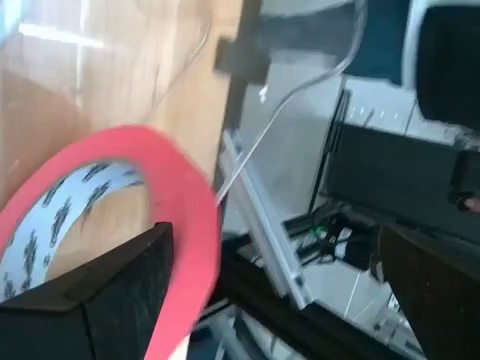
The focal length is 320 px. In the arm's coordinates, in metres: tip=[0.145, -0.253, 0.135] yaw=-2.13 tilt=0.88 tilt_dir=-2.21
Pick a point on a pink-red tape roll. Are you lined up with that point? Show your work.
Pink-red tape roll: pixel (109, 141)
Going straight down, the gripper lands at: (92, 157)
Gap right in the picture ≈ -0.009 m, after correcting for the viewing angle (in raw pixels, the point is right of the landing spot)
Gap up in the picture ≈ 0.019 m
Picture right, in the arm's axes = (cos(yaw), sin(yaw)) = (cos(-2.13), sin(-2.13)) = (-0.531, -0.848)
Picture up, in the arm's axes = (-sin(yaw), cos(yaw)) = (0.848, -0.531)
Move = gap right × picture right + gap up × picture up = -0.009 × (-0.531, -0.848) + 0.019 × (0.848, -0.531) = (0.021, -0.002) m
Goal = tip + move = (0.145, -0.253) + (0.021, -0.002) = (0.166, -0.255) m
Distance to move = √(0.021² + (-0.002)²) = 0.021 m
Lined up (within 0.02 m)? 0.021 ≥ 0.02, so no
